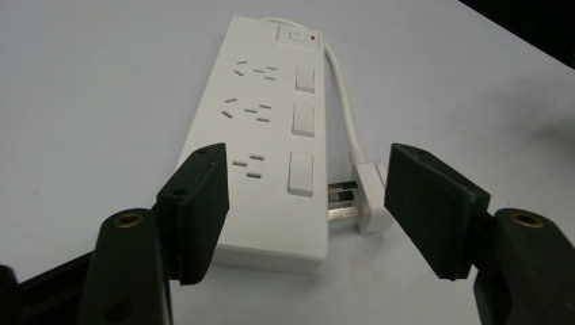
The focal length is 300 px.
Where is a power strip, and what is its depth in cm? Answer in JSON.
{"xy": [261, 113], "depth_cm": 19.5}
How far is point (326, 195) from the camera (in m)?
0.16
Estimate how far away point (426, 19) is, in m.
0.38
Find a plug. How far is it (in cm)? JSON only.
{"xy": [368, 171], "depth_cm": 16.6}
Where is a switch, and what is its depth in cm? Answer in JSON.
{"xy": [300, 183], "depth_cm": 16.3}
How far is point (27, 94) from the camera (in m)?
0.20
